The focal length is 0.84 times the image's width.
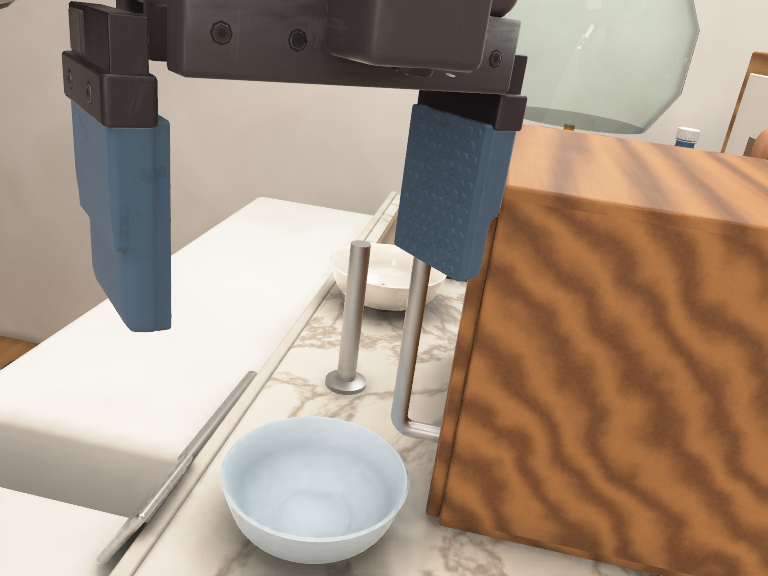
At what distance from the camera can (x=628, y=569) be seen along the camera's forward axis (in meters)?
0.499

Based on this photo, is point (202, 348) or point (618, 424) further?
point (202, 348)

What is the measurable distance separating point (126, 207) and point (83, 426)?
0.599 meters

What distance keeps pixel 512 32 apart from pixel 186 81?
6.318ft

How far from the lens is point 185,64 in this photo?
0.133 meters

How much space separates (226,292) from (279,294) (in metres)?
0.080

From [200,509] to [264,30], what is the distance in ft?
1.460

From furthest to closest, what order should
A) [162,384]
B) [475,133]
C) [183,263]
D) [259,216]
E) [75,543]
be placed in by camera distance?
1. [259,216]
2. [183,263]
3. [162,384]
4. [75,543]
5. [475,133]

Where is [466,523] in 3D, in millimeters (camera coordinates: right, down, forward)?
(65, 185, 510)

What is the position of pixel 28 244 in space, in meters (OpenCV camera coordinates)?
(-1.225, -0.150, 2.233)

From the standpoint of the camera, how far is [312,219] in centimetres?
136.5

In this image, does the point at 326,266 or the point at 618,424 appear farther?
the point at 326,266

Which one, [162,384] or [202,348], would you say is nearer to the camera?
[162,384]

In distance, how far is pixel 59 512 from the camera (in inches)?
21.11

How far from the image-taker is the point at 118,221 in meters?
0.144

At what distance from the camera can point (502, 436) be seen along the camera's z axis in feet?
1.559

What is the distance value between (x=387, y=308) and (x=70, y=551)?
17.84 inches

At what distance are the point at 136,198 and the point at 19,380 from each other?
2.231 ft

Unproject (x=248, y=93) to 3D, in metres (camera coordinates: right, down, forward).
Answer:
(-0.397, -0.570, 1.899)

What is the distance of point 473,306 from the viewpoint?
444 millimetres

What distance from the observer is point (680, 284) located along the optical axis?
410 mm

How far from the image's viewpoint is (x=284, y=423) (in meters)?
0.537

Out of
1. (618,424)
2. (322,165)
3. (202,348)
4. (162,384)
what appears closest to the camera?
(618,424)
